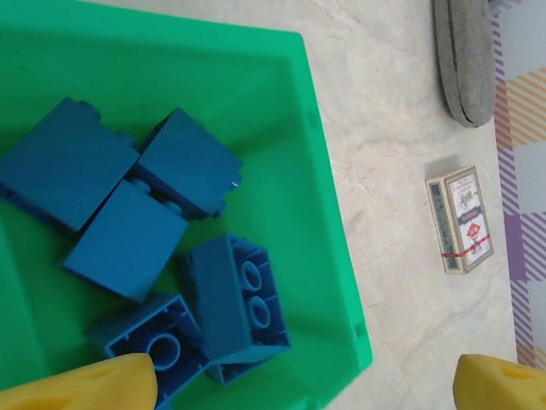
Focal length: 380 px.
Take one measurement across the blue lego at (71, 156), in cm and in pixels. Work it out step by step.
True size ≈ 4.5 cm
Edges: (25, 212), (99, 123)
Size in pixels = √((99 - 25)² + (212 - 123)²) = 116 px
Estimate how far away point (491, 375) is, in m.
0.077
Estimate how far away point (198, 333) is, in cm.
15.4
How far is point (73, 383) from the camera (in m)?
0.073
